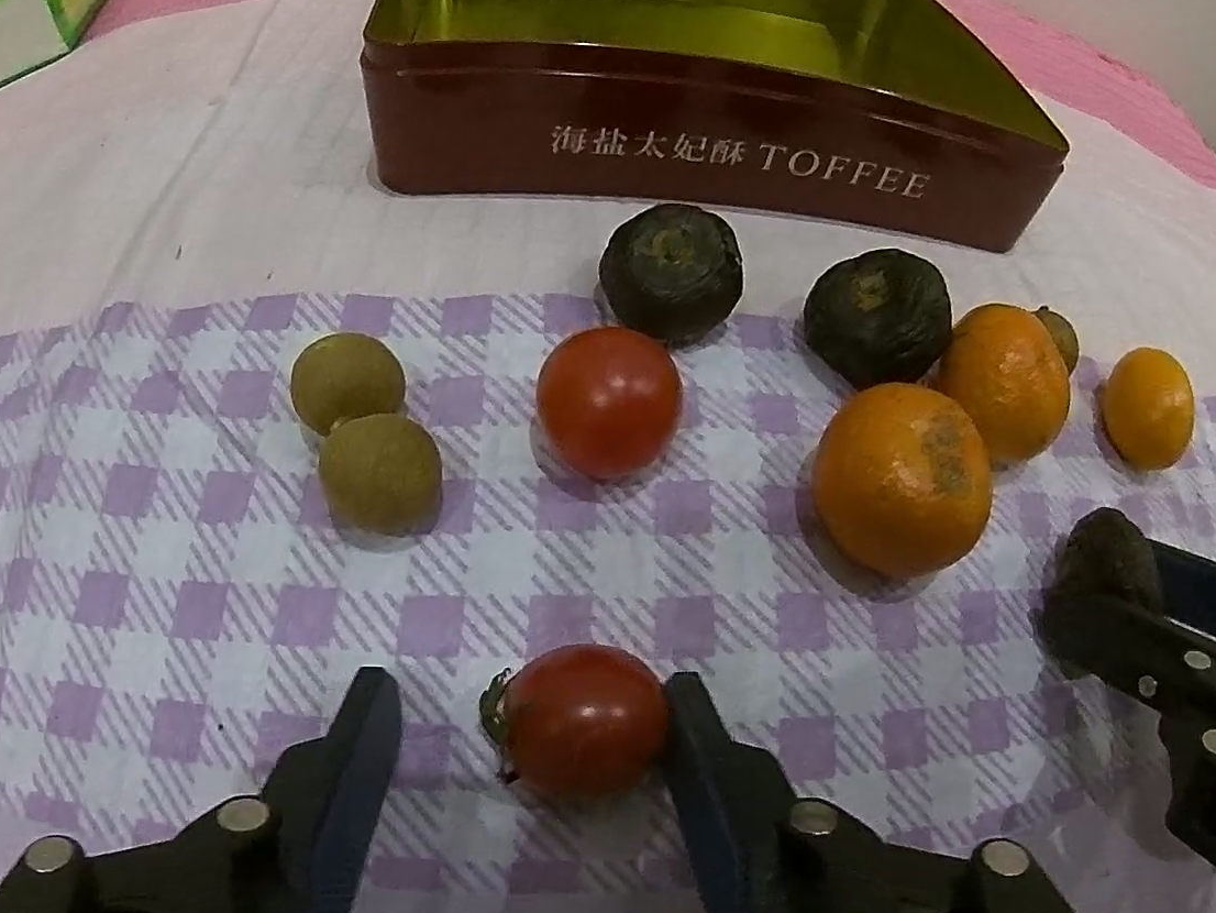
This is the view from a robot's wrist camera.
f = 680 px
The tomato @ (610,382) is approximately 0.031 meters in width.
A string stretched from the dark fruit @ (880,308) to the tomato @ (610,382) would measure 0.076 meters.
